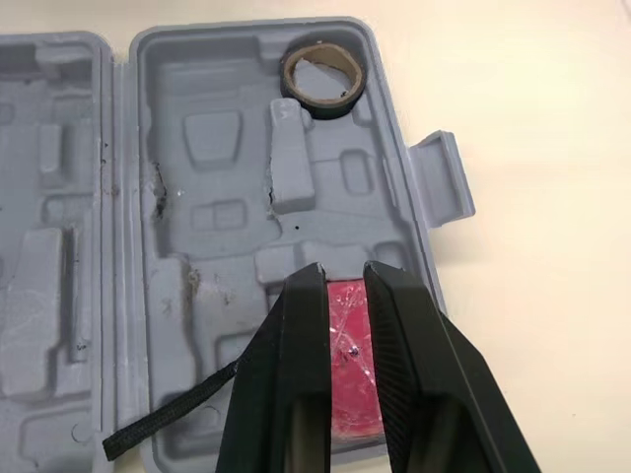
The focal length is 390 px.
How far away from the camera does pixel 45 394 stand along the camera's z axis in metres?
0.14

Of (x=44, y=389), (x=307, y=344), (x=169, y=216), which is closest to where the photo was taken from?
(x=307, y=344)

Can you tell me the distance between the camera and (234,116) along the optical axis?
18.8cm

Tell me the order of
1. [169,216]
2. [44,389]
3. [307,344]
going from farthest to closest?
[169,216]
[44,389]
[307,344]

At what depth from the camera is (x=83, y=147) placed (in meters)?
0.18

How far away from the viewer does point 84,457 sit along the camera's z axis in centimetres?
14.4

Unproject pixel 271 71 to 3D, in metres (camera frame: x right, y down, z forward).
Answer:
(-0.023, -0.088, 0.198)

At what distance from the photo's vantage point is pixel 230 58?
19.9 centimetres

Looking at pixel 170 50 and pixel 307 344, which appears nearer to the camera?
pixel 307 344

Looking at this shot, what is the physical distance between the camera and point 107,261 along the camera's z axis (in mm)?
149

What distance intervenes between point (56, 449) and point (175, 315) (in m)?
0.07

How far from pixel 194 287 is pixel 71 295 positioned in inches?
1.86

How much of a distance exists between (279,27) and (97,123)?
0.322 feet

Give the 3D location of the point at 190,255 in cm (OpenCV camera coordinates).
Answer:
(-5.6, 0.6, 16.9)

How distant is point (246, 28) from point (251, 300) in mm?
133

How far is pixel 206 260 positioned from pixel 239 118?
0.07 meters

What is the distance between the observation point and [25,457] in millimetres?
142

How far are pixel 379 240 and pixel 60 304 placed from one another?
5.21 inches

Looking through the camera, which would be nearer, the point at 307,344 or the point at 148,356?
the point at 307,344

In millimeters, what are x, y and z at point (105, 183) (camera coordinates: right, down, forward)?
(-87, -24, 157)

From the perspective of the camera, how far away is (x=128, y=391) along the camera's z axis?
0.14m

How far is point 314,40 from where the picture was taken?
19.6 centimetres
